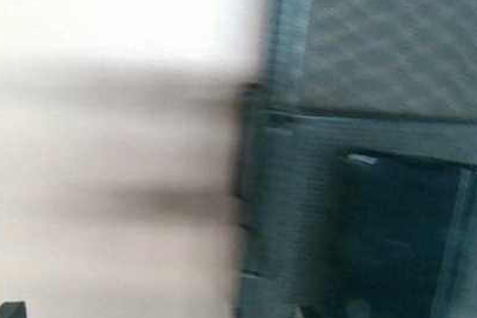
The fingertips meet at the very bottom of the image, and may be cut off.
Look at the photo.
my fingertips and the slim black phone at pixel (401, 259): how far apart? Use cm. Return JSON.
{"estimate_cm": 14.1}
